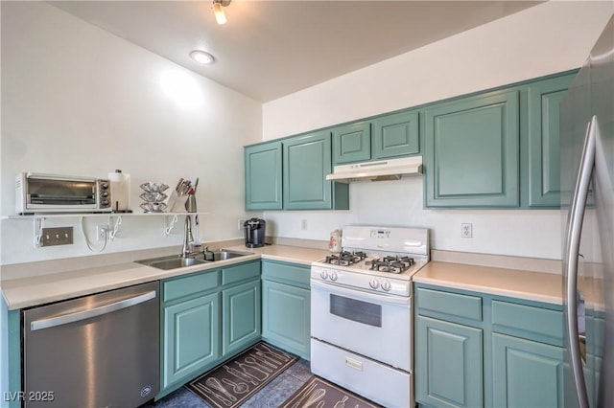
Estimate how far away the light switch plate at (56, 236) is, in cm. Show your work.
Edge pixels: (40, 238), (73, 236)
True size ~ 22.1 cm
Size in pixels = sqrt((73 - 40)**2 + (238 - 236)**2) = 33 px
Focal length ~ 260 px
Distance = focal length * true size / size in pixels = 260 * 22.1 / 33 = 174.1 cm
